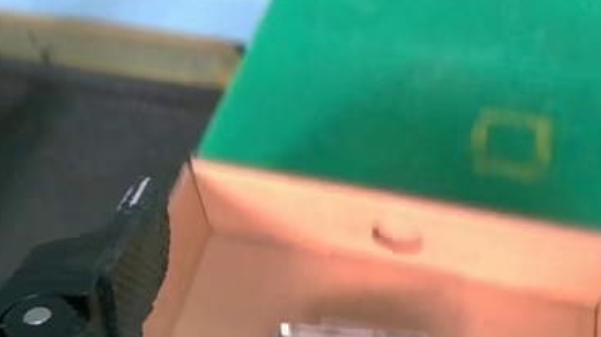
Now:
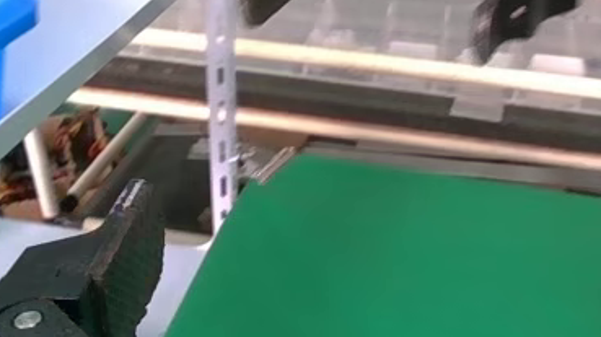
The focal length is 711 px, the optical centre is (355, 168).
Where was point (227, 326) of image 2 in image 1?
out of view
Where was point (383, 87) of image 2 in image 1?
out of view
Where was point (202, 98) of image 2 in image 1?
out of view
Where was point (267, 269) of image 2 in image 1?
out of view
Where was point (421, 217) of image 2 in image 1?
out of view
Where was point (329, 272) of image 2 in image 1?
out of view
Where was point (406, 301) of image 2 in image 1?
out of view
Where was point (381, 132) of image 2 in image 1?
out of view
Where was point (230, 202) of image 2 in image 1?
out of view
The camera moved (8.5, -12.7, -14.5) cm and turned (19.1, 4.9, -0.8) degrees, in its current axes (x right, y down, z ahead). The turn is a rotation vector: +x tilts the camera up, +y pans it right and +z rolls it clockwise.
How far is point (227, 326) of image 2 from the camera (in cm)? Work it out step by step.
In image 1: out of view, so can't triangulate
Estimated depth ≈ 62.5 cm
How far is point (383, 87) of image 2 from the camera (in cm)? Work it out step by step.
In image 1: out of view, so can't triangulate
Estimated depth ≈ 108.5 cm
